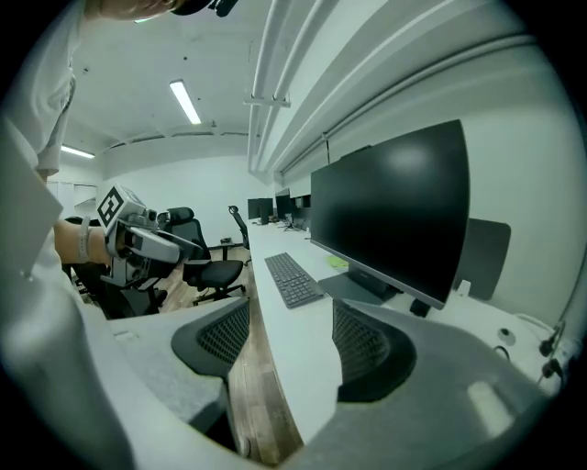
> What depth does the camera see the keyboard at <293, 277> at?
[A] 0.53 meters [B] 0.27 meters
[A]
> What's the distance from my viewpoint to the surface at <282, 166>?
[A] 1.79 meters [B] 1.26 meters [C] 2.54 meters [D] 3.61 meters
[C]
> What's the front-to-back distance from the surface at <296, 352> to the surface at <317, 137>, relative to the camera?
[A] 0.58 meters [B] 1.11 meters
[B]
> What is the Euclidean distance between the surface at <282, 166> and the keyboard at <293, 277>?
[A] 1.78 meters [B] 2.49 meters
[B]
